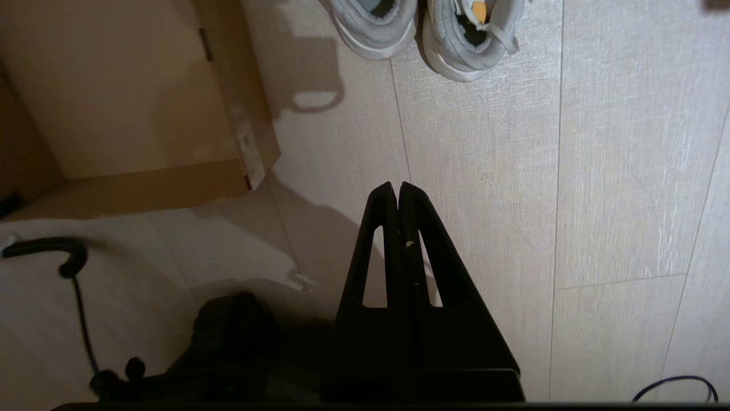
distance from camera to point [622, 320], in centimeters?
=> It's about 61.4 cm away.
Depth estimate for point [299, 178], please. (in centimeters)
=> It's 53.1 cm away.
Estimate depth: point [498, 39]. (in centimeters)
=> Depth: 34.4 cm.
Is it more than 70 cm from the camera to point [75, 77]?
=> No
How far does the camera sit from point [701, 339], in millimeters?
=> Roughly 625 mm from the viewpoint.
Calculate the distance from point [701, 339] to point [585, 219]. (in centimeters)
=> About 34.5 cm apart.
